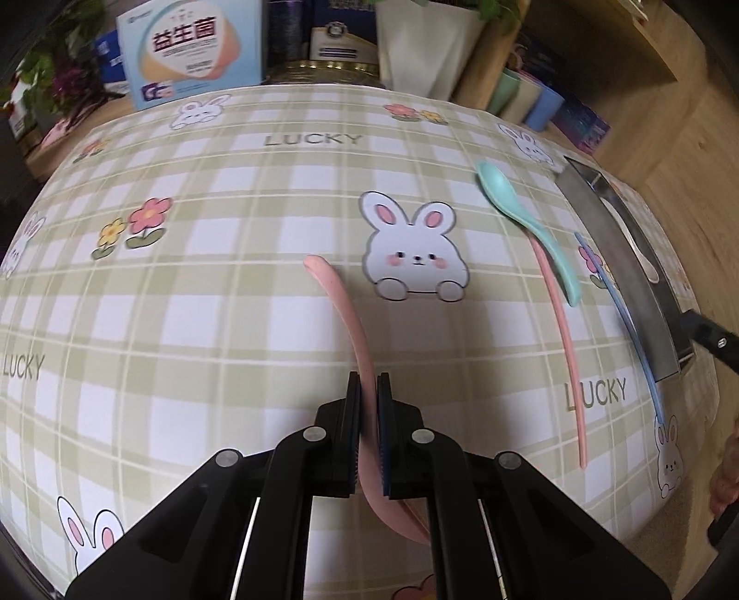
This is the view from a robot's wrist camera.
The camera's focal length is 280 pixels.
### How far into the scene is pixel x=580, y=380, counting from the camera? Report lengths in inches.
Approximately 6.2 inches.

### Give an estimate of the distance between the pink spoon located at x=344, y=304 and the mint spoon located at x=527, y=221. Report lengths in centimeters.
They're about 17.0 centimeters apart.

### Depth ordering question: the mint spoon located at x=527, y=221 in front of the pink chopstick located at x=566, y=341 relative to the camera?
no

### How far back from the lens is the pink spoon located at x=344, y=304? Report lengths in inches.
Its depth is about 5.6 inches.

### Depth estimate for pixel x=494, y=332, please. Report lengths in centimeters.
I'd estimate 16.5 centimeters.

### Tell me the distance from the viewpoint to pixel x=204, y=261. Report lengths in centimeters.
It's 15.6 centimeters away.

